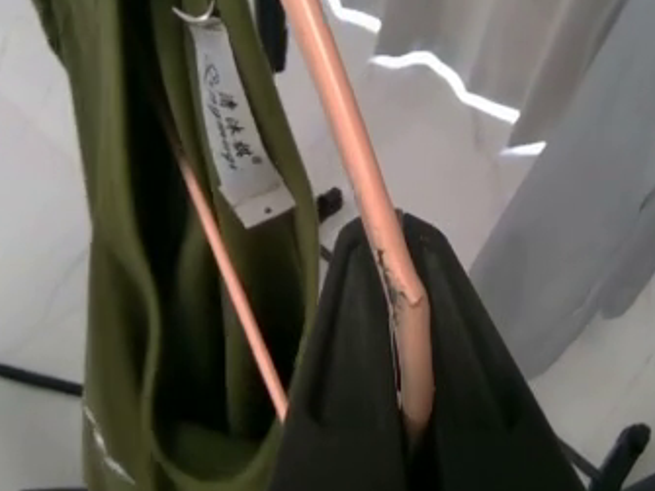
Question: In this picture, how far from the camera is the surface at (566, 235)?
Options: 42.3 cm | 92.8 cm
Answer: 42.3 cm

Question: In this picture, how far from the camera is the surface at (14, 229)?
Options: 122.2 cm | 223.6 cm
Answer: 122.2 cm

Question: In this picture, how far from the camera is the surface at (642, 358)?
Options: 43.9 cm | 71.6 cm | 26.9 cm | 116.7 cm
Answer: 116.7 cm

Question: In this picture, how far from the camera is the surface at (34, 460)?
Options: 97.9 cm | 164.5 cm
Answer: 97.9 cm

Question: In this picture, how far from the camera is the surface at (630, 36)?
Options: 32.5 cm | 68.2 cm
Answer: 32.5 cm

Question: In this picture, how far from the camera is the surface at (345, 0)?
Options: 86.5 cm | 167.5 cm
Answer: 167.5 cm

